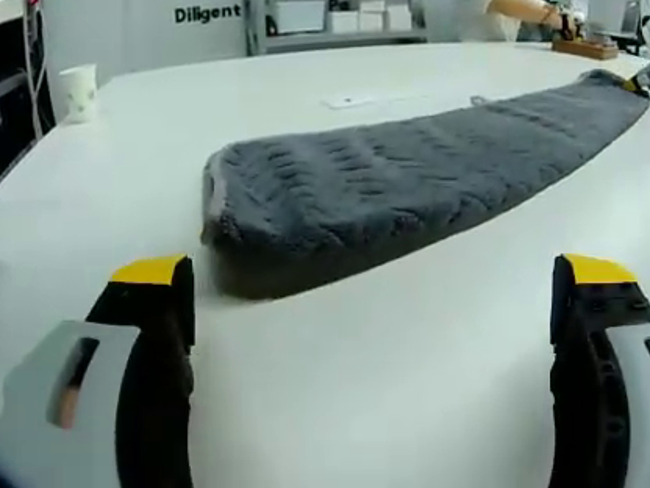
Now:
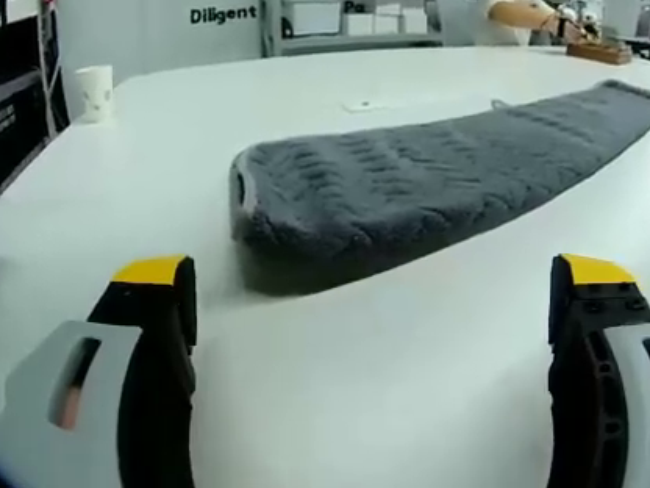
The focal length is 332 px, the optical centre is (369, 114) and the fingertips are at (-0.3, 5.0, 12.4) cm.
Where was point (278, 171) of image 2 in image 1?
[251, 172]
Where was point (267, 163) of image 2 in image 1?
[241, 164]
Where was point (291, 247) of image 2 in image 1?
[260, 251]
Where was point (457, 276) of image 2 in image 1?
[439, 276]
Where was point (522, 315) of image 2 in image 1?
[514, 314]
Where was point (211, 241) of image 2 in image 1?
[187, 243]
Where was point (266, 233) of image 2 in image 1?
[232, 236]
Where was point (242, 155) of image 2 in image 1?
[217, 156]
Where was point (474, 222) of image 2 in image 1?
[450, 222]
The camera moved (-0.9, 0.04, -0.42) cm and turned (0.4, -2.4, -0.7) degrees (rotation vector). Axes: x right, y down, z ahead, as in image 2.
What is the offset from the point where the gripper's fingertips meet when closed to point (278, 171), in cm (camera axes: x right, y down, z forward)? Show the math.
In image 1: (251, 172)
Lens distortion: too large to triangulate
Estimated depth ≈ 25.4 cm
Right of the camera ≈ -7.3 cm
Down from the camera ≈ 4.5 cm
From the fingertips = (right, down, depth) - fingertips = (-7.3, 4.5, 25.4) - (-0.3, 5.0, 12.4) = (-7.0, -0.5, 13.0) cm
Between the fingers? no
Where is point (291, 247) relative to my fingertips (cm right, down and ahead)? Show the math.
In image 1: (260, 251)
Lens distortion: too large to triangulate
Estimated depth ≈ 15.3 cm
Right of the camera ≈ -3.9 cm
Down from the camera ≈ 6.6 cm
From the fingertips = (right, down, depth) - fingertips = (-3.9, 6.6, 15.3) - (-0.3, 5.0, 12.4) = (-3.6, 1.6, 2.9) cm
Between the fingers? no
